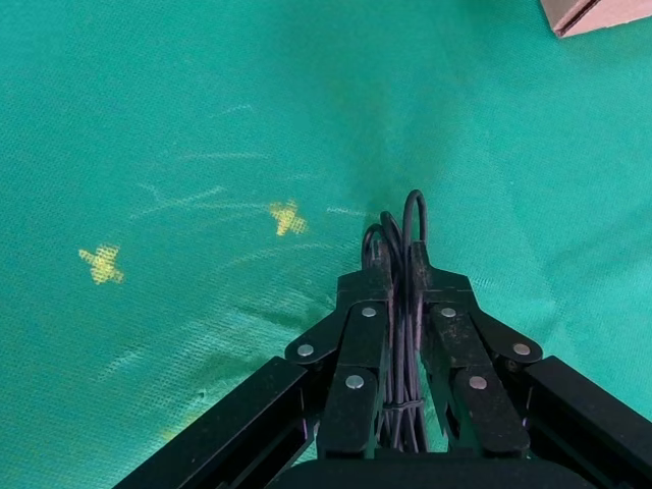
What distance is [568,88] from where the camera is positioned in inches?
8.31

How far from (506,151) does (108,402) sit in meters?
0.19

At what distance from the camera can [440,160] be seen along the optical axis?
193 mm

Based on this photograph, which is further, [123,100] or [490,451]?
[123,100]

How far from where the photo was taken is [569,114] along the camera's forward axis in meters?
0.21

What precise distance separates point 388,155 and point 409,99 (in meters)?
0.03

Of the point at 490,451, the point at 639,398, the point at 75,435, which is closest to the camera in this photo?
the point at 490,451

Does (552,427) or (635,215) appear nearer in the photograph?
(552,427)

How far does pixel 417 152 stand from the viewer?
19.2cm

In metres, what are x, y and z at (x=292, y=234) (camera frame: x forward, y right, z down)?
(0.177, -0.013, -0.004)

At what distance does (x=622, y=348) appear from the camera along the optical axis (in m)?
0.19

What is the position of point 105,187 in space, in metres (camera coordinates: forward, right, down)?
(0.169, -0.079, -0.021)

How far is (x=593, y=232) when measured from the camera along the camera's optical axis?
0.654 ft

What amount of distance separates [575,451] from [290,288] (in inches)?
4.43

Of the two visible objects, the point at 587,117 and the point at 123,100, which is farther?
the point at 587,117

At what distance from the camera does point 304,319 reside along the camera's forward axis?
0.17 m

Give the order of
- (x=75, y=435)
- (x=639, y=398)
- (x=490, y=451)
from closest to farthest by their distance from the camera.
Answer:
1. (x=490, y=451)
2. (x=75, y=435)
3. (x=639, y=398)

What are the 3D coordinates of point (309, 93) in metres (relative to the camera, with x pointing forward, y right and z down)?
(0.188, -0.007, -0.063)

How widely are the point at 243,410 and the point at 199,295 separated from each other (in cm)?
8.8

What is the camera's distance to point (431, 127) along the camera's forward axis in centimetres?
19.5

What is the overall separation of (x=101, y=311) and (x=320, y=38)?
0.14 m

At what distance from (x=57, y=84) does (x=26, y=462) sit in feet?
0.43

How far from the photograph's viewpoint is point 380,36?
198 millimetres
